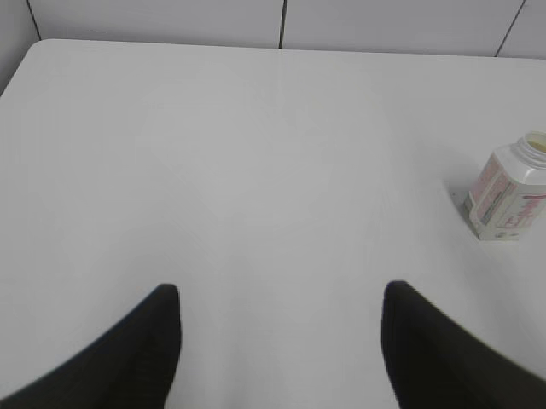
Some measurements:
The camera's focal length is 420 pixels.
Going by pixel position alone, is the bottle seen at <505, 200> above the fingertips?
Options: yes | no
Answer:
yes
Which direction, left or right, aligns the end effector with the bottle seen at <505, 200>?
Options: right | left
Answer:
right
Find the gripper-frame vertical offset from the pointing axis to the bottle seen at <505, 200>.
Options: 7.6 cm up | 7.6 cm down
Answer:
7.6 cm down
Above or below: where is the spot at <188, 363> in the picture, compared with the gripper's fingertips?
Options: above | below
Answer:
below
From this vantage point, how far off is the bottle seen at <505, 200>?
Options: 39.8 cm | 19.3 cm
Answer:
39.8 cm
